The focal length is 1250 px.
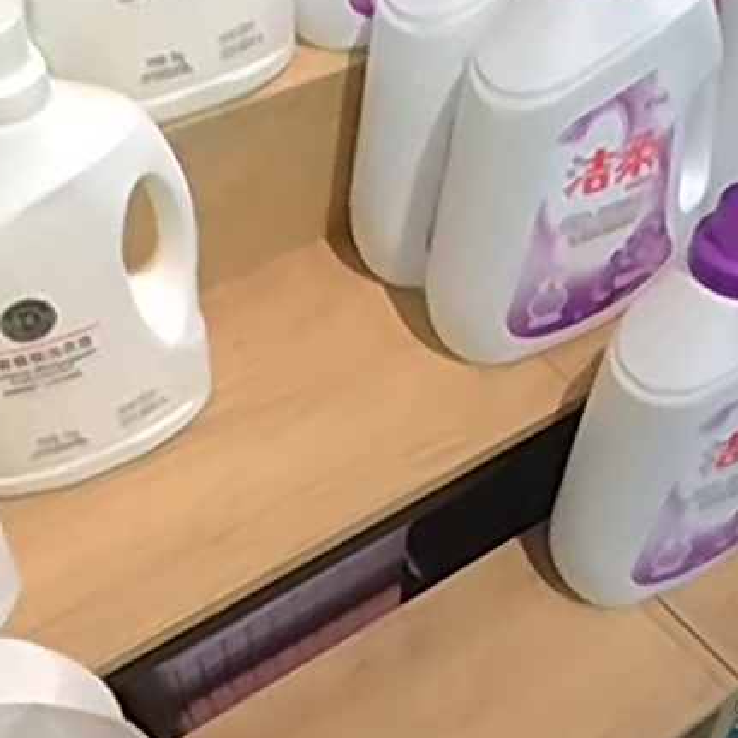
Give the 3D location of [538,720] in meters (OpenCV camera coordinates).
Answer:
(0.123, 0.254, 0.889)

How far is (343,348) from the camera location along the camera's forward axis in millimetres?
941

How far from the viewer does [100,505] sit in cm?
81.8

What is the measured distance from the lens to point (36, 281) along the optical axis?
0.73m

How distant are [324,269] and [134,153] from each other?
11.98 inches

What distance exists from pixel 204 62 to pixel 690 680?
55.8 cm

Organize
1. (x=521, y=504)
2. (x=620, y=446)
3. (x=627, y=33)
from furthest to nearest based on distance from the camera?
(x=521, y=504), (x=620, y=446), (x=627, y=33)

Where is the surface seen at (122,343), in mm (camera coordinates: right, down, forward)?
(-154, -16, 796)

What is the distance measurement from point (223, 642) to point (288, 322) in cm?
25.2

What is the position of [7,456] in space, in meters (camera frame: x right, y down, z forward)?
(-0.228, 0.056, 0.802)

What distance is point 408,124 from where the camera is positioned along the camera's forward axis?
2.923 feet

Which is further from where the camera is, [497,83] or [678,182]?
[678,182]

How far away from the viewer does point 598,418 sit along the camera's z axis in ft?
2.75

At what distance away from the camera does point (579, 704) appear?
89.4 centimetres

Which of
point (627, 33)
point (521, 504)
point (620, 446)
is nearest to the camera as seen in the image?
point (627, 33)

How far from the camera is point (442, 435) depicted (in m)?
0.86

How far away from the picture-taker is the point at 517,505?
0.92m

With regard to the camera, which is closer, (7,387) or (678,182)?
(7,387)

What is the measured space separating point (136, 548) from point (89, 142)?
255mm

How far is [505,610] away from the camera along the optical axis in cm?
92.8

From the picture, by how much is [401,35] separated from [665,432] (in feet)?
1.04

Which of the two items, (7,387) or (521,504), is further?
(521,504)

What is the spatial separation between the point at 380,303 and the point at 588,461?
0.22m
